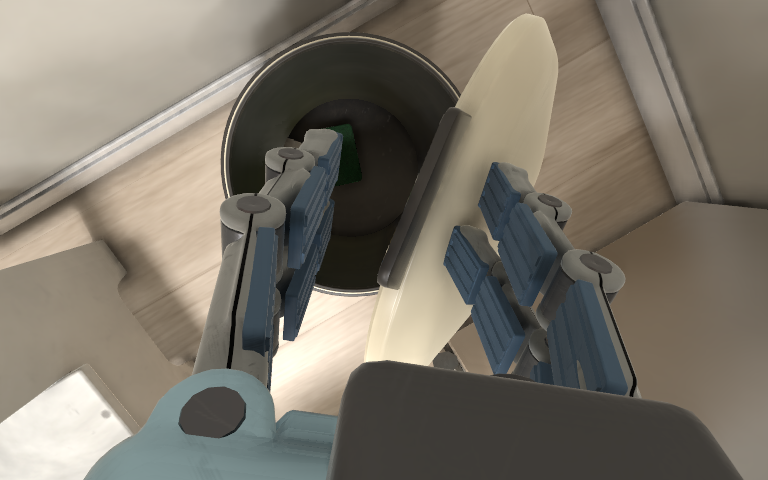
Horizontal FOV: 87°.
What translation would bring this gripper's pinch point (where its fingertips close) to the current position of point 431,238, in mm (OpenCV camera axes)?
(11, 5, 16)

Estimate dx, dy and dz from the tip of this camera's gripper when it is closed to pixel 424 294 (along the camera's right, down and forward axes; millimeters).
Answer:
(10, 29, 29)

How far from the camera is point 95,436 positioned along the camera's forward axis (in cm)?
50.8

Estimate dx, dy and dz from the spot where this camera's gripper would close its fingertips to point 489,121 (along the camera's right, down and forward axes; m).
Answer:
(0.035, -0.043, 0.017)

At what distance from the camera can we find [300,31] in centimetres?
58.9

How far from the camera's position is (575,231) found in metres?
0.785

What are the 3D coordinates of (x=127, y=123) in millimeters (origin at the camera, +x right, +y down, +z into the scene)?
(-359, -163, 567)

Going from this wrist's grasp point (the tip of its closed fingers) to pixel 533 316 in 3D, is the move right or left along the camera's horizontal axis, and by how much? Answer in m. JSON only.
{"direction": "right", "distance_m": 0.038}

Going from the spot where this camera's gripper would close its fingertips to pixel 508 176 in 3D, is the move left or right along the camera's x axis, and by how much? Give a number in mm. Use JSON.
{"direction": "right", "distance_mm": 36}

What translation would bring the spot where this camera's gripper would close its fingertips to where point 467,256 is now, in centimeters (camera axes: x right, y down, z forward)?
(2.3, 1.2, 0.3)

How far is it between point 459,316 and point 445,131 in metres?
0.121

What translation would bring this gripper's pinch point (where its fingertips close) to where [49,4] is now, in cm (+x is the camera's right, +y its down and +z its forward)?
(-24.6, -16.2, 13.9)

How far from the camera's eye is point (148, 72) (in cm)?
46.1

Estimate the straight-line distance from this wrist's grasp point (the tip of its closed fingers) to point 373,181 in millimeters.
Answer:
564

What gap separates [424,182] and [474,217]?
0.041m

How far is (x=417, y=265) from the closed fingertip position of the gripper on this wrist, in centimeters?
2.5

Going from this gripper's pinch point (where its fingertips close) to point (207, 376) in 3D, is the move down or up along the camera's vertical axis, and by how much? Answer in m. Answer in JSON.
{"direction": "down", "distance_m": 0.024}

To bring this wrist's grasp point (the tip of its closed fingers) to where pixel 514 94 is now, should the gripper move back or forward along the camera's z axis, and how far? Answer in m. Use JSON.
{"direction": "forward", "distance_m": 0.025}

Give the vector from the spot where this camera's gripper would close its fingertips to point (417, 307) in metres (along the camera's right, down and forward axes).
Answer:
(0.007, 0.035, 0.031)

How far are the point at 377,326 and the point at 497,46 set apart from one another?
0.441 ft
